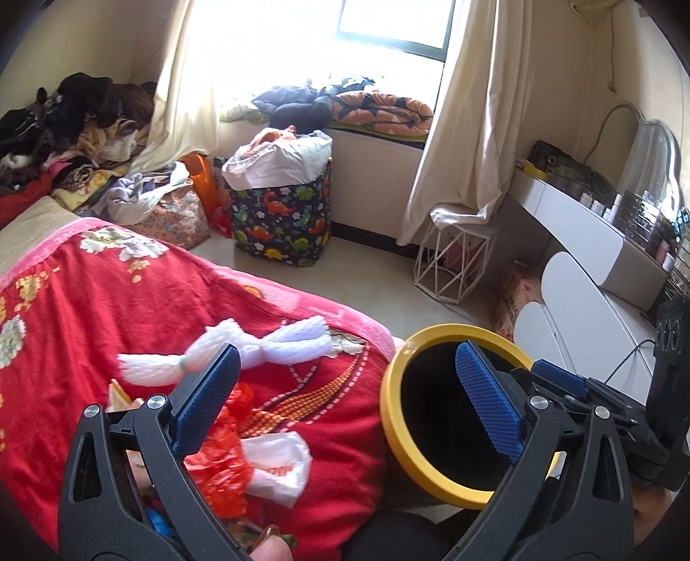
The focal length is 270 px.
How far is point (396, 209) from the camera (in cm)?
143.4
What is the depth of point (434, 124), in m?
1.001
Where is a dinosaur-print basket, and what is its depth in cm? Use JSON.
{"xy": [283, 225], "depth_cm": 114.4}
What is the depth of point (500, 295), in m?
1.161
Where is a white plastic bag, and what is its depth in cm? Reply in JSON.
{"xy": [293, 162], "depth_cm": 99.9}
